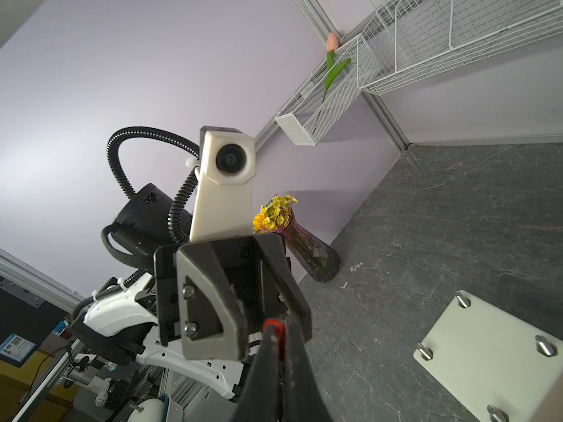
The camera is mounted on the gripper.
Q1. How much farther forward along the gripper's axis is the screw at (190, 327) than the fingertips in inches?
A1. Approximately 0.9 inches

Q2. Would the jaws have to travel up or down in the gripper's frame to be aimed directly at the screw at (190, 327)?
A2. Down

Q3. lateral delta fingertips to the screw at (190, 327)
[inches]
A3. Left by 1.9 inches

